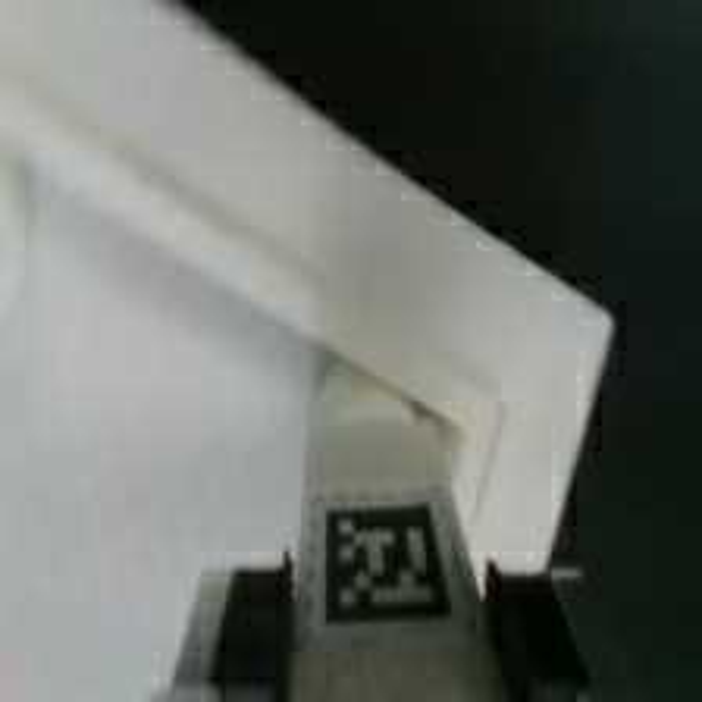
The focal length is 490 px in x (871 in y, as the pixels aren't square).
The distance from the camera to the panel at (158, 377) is 15 cm.
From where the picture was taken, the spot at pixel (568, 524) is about 16 cm away.
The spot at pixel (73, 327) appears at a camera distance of 14 cm.
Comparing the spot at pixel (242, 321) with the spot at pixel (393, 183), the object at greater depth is the spot at pixel (242, 321).
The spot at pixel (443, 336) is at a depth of 12 cm.
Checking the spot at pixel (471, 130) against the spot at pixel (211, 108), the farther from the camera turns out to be the spot at pixel (471, 130).
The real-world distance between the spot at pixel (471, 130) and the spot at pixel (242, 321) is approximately 7 cm.
